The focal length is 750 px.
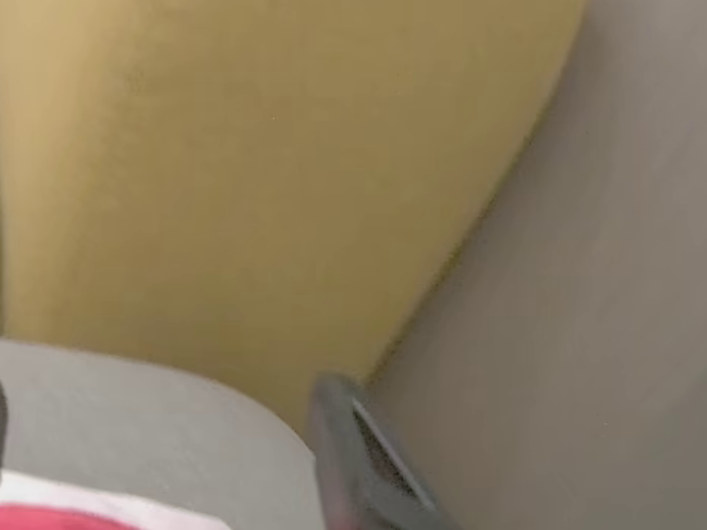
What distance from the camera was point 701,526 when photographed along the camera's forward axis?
589 millimetres

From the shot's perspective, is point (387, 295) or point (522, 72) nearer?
point (522, 72)

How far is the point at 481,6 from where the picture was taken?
0.485m

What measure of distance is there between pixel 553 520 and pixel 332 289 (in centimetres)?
21.3

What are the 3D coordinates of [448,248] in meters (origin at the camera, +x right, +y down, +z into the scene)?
(0.065, -0.011, 0.588)

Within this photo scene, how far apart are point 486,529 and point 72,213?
1.210ft

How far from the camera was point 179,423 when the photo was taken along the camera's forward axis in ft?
1.235

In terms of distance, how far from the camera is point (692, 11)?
51.4 cm

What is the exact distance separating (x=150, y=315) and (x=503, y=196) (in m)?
0.270

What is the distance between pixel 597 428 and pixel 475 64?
0.235 m

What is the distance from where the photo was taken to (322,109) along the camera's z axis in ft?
1.561

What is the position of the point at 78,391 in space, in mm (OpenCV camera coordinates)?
(-136, 63, 357)

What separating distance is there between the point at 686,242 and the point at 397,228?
0.168 metres

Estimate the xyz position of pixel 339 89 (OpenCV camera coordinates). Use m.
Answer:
(-0.010, -0.104, 0.473)

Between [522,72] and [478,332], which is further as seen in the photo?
[478,332]

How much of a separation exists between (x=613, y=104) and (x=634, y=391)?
182mm

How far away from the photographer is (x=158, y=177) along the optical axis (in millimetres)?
461

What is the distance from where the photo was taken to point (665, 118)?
0.515m

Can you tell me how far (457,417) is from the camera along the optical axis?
0.598m

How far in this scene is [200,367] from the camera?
554 mm
